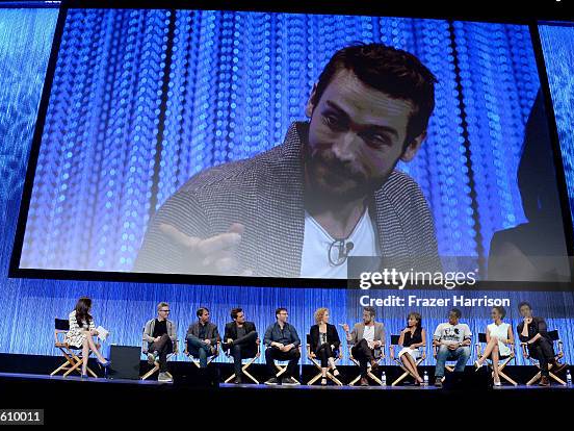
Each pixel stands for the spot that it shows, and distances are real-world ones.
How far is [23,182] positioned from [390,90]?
13.9 ft

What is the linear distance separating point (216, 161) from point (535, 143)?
3447 millimetres

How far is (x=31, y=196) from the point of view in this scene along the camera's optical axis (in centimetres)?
600

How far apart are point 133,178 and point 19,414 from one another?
2948 millimetres

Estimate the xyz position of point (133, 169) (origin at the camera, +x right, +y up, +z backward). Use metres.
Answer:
(-1.61, 0.48, -5.97)

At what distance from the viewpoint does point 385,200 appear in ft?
19.4

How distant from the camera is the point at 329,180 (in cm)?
589

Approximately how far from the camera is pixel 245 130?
605 cm

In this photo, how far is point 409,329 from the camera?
5.68 metres

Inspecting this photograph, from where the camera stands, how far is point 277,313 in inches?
219

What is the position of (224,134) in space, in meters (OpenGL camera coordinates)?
(-0.67, 0.85, -6.03)

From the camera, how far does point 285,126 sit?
6.08 m

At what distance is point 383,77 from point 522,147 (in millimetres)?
1689

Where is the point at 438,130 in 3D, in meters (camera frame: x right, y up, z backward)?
(1.63, 0.91, -6.13)

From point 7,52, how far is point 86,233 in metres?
2.66

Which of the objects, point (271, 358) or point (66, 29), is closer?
point (271, 358)

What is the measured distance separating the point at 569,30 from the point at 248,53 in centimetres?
386

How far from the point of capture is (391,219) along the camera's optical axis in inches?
231

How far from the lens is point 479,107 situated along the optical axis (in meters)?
6.23

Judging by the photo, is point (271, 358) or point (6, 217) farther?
point (6, 217)
